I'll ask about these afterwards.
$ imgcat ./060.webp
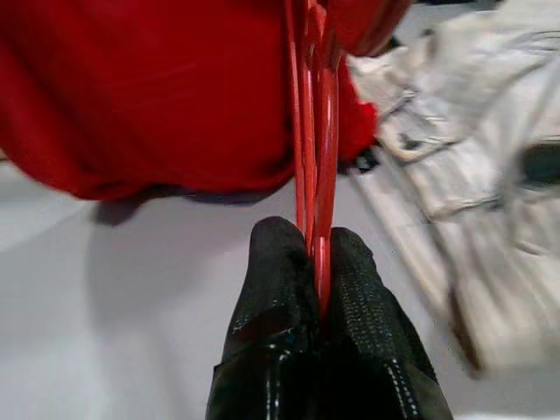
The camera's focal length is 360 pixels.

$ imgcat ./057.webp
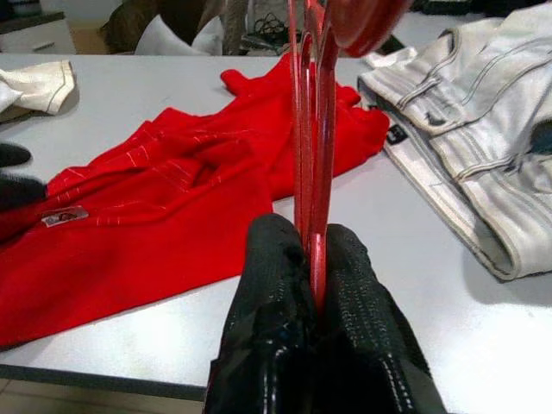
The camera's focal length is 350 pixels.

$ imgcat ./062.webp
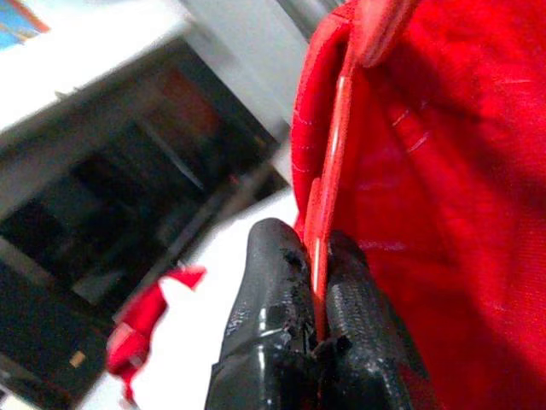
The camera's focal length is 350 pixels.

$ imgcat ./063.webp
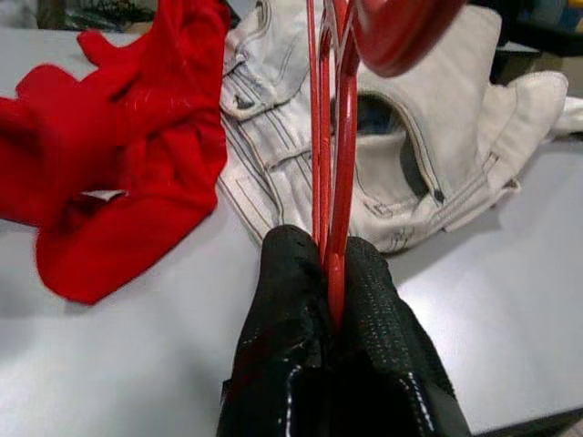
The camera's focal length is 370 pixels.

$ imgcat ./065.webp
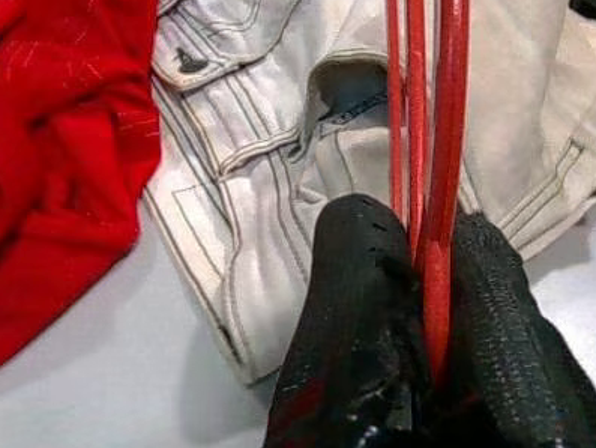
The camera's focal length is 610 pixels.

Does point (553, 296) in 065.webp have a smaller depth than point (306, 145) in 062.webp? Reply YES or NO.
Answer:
NO
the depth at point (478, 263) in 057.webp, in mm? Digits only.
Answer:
250
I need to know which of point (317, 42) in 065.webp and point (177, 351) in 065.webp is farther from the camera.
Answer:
point (317, 42) in 065.webp
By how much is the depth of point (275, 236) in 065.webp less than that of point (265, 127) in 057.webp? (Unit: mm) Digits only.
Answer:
149
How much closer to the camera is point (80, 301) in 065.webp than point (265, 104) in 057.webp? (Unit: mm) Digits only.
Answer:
168
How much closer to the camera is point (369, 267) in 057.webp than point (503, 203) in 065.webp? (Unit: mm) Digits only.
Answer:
175
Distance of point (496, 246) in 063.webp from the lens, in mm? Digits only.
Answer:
261
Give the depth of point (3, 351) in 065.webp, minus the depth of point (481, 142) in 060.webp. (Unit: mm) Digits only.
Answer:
-57
